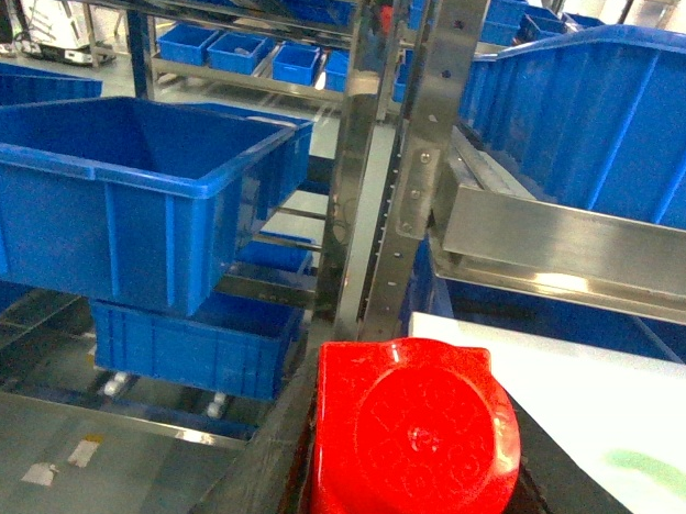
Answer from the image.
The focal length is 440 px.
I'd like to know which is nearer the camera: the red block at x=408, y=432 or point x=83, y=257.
The nearer one is the red block at x=408, y=432.

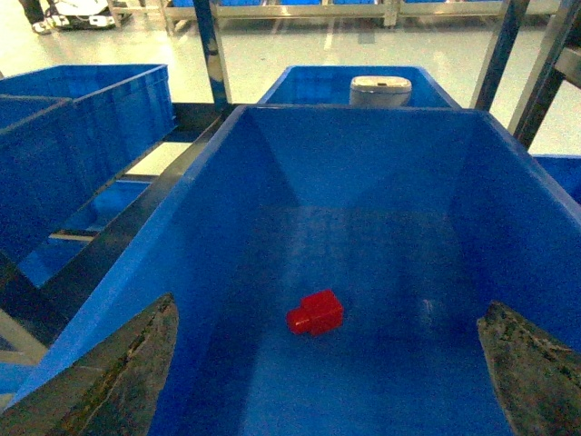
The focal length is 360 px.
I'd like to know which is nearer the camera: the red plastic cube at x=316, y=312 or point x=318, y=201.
The nearer one is the red plastic cube at x=316, y=312.

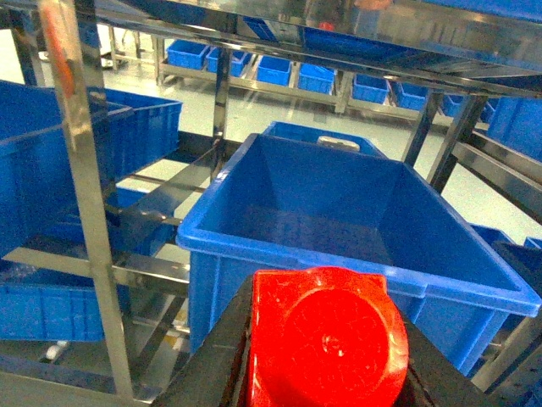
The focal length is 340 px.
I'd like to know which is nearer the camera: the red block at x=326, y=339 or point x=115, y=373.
The nearer one is the red block at x=326, y=339.

